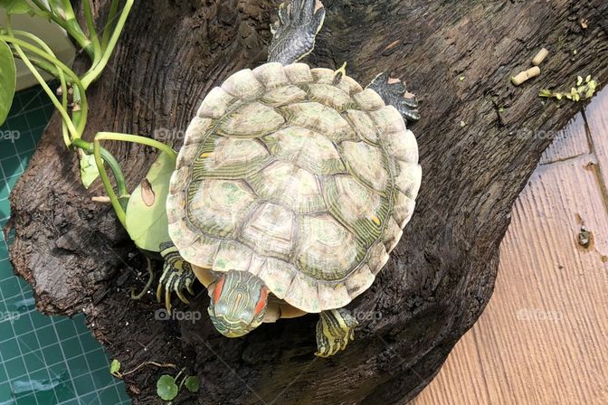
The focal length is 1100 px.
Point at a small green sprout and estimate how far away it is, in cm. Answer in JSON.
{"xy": [574, 90], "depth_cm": 52.3}
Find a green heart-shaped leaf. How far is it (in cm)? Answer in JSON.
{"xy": [150, 206], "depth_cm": 48.1}
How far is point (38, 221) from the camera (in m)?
0.483
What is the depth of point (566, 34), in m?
0.515
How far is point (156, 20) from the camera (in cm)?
50.1
